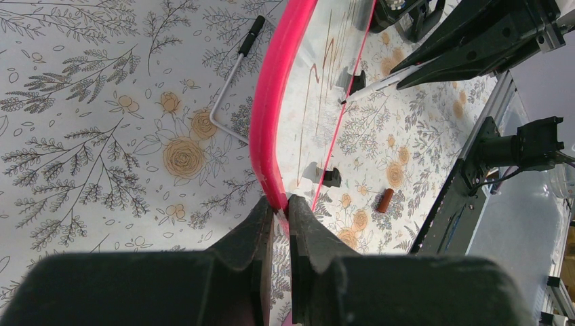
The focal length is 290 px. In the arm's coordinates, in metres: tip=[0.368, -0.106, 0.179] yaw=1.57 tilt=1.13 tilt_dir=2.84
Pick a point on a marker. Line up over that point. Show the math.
Marker: pixel (398, 76)
Going straight down, the gripper lands at: (196, 208)
Error right in the image ≈ 0.163 m
Error up in the image ≈ 0.133 m
Image right, in the arm's axes = (cos(yaw), sin(yaw)) = (cos(1.57), sin(1.57)) = (0.001, 1.000)
Image up, in the arm's axes = (-sin(yaw), cos(yaw)) = (-1.000, 0.001)
Move = error right · image right + error up · image up = 0.163 · (0.001, 1.000) + 0.133 · (-1.000, 0.001) = (-0.133, 0.163) m
New position = tip + move = (0.368, -0.106) + (-0.133, 0.163) = (0.235, 0.057) m
Distance to move = √((-0.133)² + 0.163²) = 0.210 m
Lined up before the move (within 0.02 m)? 0.210 ≥ 0.02, so no
